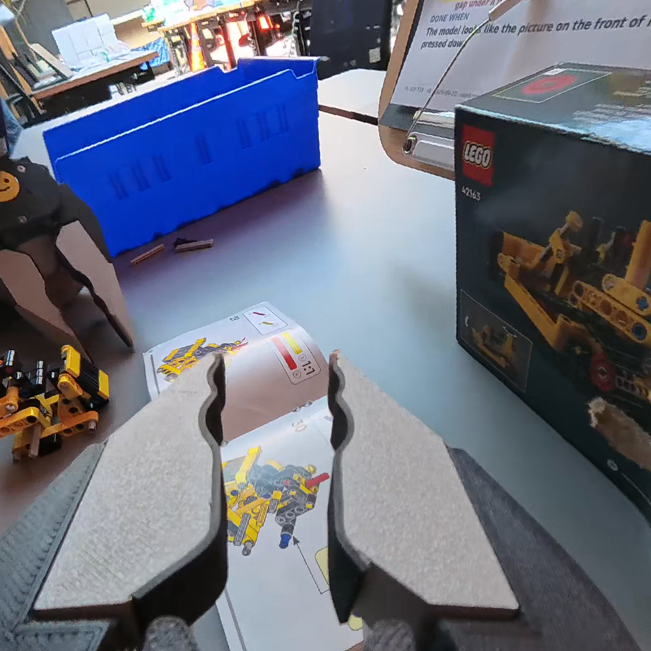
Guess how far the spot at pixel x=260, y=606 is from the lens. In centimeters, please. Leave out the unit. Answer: 15.0
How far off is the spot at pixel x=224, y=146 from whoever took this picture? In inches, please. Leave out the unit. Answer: 18.6
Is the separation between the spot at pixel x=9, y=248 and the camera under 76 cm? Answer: yes
